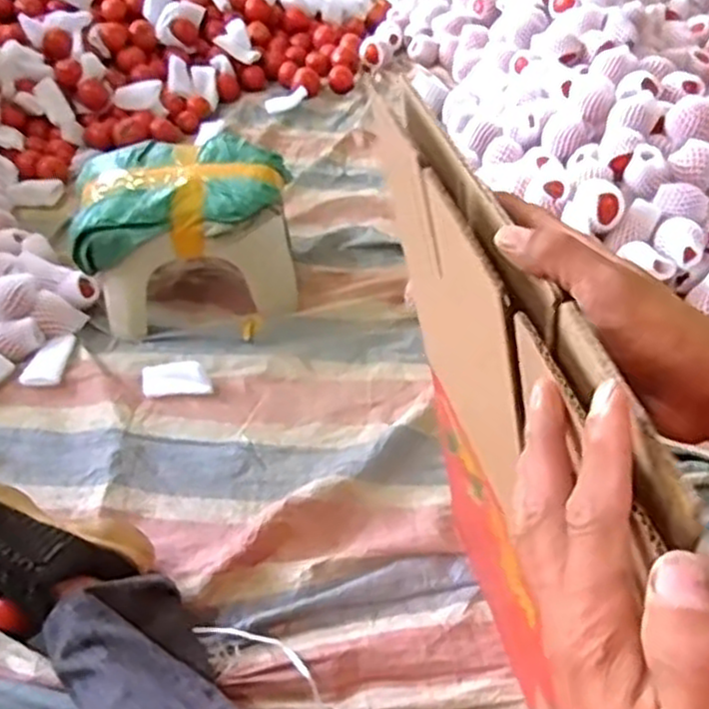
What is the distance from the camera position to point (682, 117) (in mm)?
1304

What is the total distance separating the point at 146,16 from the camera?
178.6 centimetres

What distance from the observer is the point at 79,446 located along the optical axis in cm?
104.3

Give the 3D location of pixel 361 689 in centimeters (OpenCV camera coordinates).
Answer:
(0.8, 35.3, 81.1)

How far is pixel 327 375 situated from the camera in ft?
3.799

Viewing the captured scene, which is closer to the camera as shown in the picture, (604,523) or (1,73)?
(604,523)

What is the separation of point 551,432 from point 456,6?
191.2cm

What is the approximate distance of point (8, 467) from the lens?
40.53 inches

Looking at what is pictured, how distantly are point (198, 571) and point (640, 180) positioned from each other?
92.6cm

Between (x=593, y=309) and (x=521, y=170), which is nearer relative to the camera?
(x=593, y=309)

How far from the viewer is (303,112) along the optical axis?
1.759m

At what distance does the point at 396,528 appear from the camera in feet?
3.127

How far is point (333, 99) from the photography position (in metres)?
1.826

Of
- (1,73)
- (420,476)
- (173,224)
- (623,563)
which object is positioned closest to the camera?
(623,563)

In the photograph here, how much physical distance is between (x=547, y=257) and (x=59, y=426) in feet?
2.906

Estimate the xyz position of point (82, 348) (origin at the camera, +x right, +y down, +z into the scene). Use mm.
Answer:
(-410, -10, 1158)

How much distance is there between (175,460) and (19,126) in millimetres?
947

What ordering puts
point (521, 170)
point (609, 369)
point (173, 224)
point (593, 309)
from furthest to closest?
point (521, 170), point (173, 224), point (593, 309), point (609, 369)

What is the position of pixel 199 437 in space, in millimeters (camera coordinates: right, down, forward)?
(-216, 116, 1068)

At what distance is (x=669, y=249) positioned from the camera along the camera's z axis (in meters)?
1.209

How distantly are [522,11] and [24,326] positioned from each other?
133.5cm

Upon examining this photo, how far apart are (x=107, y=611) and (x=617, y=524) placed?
0.686m

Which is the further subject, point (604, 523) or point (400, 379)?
point (400, 379)
